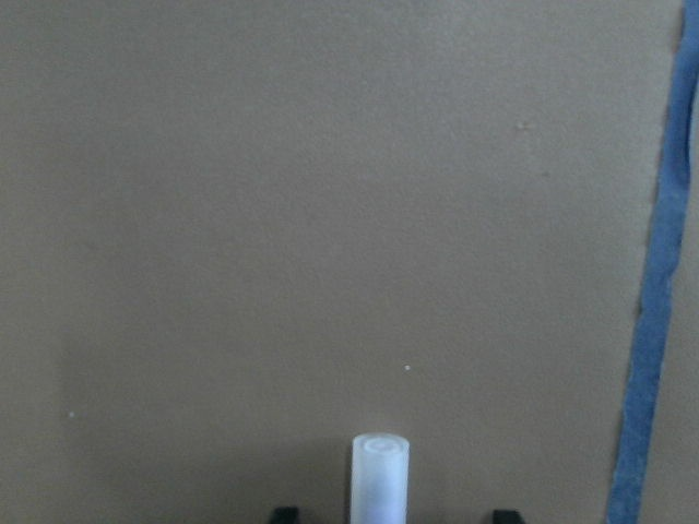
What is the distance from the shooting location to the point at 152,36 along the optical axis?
0.464 ft

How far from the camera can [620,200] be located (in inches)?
5.76

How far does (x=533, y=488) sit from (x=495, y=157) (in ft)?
0.322

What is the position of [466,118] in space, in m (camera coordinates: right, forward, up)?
(0.033, 0.144, 0.041)

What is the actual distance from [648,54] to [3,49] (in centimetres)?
18.3

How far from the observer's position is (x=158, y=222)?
14.4 centimetres

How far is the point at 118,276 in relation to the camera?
5.68 inches

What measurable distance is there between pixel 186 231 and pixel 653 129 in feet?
0.452

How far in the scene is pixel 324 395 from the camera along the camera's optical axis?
0.482 feet

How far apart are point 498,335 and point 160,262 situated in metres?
0.100

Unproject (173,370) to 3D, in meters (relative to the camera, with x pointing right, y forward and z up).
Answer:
(-0.051, 0.146, -0.032)

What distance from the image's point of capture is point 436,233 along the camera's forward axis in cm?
14.6

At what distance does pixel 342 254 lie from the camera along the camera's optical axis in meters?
0.145

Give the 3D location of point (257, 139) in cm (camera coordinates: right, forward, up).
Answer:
(-2.7, 14.3, 3.4)

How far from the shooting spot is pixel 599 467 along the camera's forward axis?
150mm

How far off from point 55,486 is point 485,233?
0.145 metres

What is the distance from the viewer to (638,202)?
0.480 ft

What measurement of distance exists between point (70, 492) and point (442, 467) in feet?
0.358
